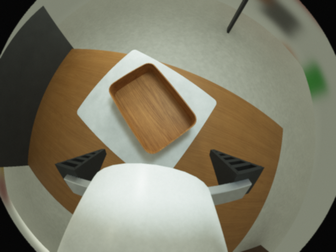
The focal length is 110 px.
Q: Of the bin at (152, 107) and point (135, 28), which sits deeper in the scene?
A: point (135, 28)
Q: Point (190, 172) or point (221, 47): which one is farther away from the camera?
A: point (221, 47)
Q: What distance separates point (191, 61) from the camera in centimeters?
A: 112.6 cm
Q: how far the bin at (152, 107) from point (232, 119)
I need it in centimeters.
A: 31.7 cm
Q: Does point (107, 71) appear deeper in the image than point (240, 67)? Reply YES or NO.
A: NO
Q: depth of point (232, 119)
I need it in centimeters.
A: 40.4 cm
